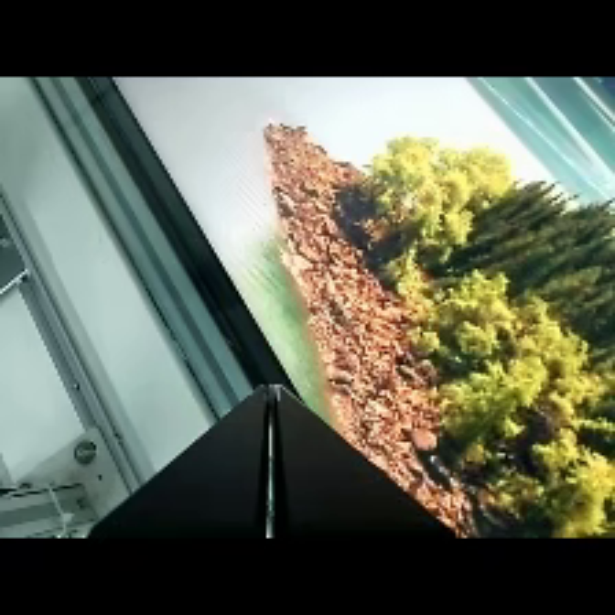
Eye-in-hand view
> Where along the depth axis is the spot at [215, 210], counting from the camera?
roughly 54.9 cm
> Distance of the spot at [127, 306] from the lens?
roughly 57.2 cm
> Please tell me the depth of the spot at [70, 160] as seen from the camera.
roughly 62.6 cm
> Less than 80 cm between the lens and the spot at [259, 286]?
yep
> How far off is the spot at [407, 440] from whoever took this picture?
roughly 40.9 cm
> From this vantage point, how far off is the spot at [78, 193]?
roughly 61.4 cm
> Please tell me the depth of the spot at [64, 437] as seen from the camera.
roughly 57.2 cm
